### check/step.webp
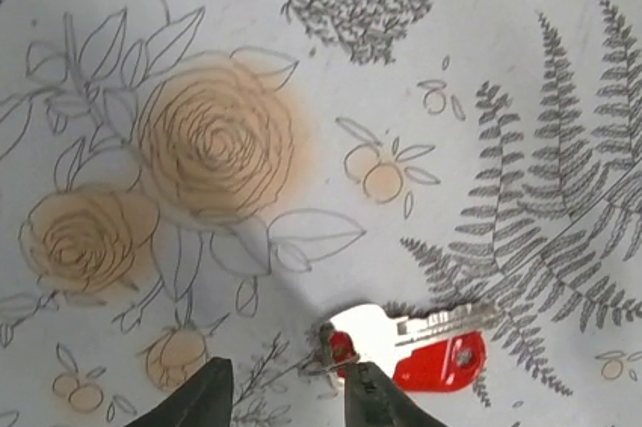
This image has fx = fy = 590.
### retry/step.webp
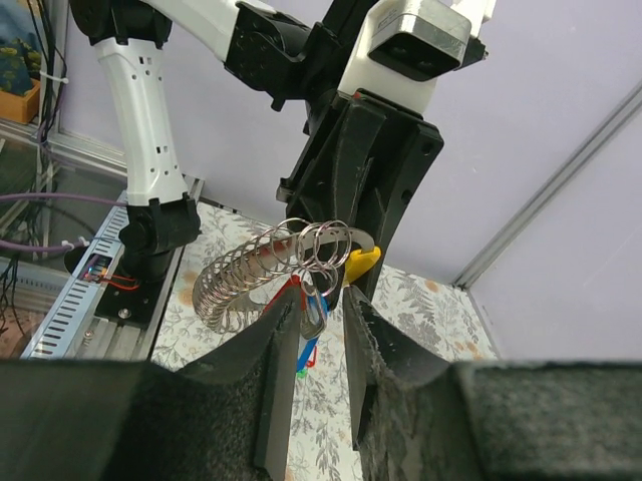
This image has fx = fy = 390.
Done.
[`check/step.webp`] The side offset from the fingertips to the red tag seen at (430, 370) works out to 42 millimeters to the right.
